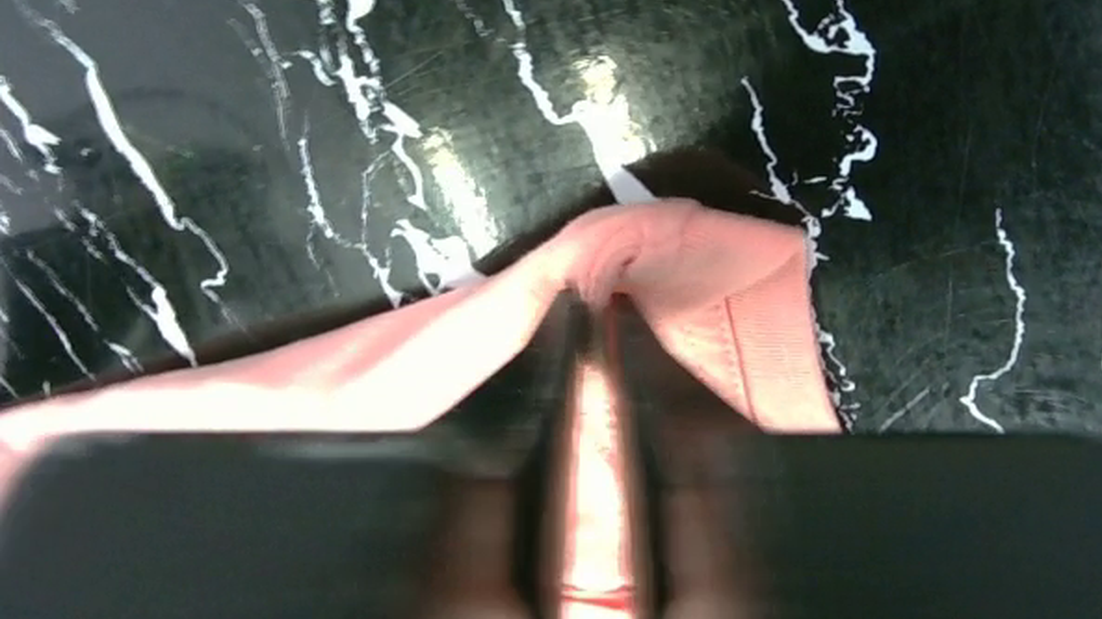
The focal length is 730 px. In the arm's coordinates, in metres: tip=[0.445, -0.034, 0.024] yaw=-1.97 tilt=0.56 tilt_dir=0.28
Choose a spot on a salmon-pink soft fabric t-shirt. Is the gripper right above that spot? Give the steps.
Salmon-pink soft fabric t-shirt: at (716, 279)
Where the gripper would land: (593, 307)
Error right in the picture: about 0.024 m
Error up in the picture: about 0.008 m
Picture right, in the arm's axes = (cos(yaw), sin(yaw)) = (cos(-1.97), sin(-1.97)) = (-0.389, -0.921)
Picture up, in the arm's axes = (-sin(yaw), cos(yaw)) = (0.921, -0.389)
Move = error right * picture right + error up * picture up = 0.024 * (-0.389, -0.921) + 0.008 * (0.921, -0.389) = (-0.002, -0.025) m
New position = tip + move = (0.445, -0.034) + (-0.002, -0.025) = (0.443, -0.059) m
Distance to move = sqrt((-0.002)^2 + (-0.025)^2) = 0.025 m
Lined up (within 0.02 m)? 0.025 >= 0.02, so no
